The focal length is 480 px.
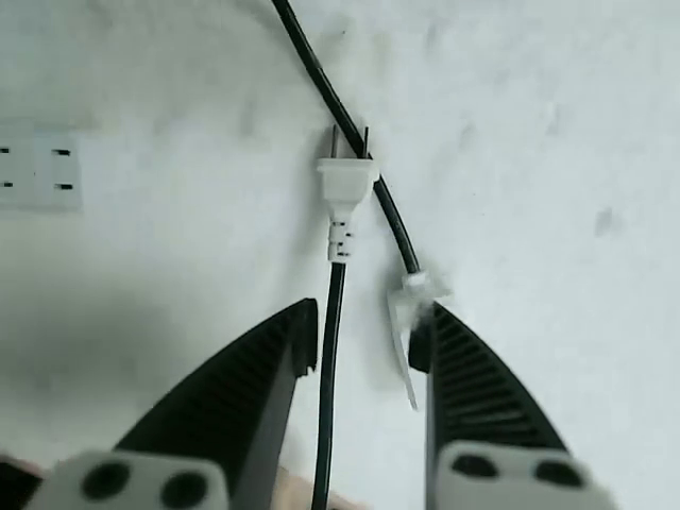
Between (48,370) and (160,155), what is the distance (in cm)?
11.0

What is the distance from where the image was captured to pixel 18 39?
0.594 ft

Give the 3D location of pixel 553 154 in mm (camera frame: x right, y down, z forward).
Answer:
(82, -41, 196)

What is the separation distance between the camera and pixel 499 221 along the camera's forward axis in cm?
20.2

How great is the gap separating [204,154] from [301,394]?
0.113m

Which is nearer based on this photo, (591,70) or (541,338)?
(591,70)

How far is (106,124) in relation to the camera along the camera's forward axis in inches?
7.45

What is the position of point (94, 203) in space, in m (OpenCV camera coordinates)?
(-0.105, -0.021, 0.197)

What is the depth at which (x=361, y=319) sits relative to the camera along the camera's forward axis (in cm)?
21.2

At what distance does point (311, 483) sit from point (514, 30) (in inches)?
8.60

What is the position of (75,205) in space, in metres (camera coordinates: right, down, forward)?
(-0.112, -0.020, 0.197)

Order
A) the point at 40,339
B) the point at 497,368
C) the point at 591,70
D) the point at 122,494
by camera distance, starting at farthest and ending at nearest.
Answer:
the point at 40,339
the point at 591,70
the point at 497,368
the point at 122,494

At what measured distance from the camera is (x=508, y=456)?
0.257ft

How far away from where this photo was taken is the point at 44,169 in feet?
0.633

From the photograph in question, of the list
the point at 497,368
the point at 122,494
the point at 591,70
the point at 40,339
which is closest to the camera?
the point at 122,494

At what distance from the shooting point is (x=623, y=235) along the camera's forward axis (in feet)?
0.672

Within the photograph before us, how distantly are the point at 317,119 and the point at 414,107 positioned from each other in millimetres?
39

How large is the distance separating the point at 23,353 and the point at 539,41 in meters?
0.252

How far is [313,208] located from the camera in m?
0.199

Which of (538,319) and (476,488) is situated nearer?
(476,488)

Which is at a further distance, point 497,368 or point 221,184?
point 221,184

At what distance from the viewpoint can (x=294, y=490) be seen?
0.764 ft
